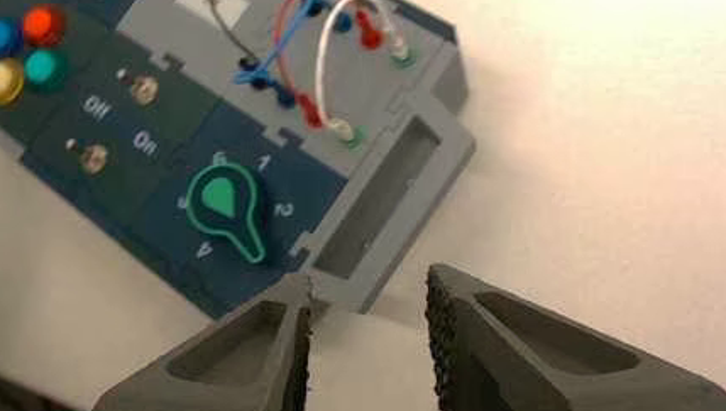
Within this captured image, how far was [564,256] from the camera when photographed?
1.512 ft

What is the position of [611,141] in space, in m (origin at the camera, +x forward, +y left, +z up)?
(0.471, -0.160, 0.042)

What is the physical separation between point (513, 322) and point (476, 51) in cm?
41.7

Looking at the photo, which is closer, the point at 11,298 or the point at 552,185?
the point at 552,185

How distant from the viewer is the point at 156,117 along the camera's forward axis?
448mm

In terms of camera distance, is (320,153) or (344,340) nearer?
(320,153)

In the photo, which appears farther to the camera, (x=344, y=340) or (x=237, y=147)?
(x=344, y=340)

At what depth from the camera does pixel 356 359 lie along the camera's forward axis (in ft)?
1.556

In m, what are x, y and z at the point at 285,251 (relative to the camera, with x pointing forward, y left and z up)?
(0.409, 0.045, -0.026)

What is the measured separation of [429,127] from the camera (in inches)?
16.01

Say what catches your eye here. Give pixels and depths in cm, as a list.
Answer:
- top switch [146, 90]: 45.3 cm

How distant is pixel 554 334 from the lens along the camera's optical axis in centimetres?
10.5

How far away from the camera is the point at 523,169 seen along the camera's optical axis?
0.479m

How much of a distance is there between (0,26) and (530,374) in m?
0.498

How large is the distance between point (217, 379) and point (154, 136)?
37.9cm

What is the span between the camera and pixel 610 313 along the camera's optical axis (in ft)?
1.469

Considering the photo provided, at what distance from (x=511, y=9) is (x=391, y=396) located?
276mm

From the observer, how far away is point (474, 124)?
1.617 feet
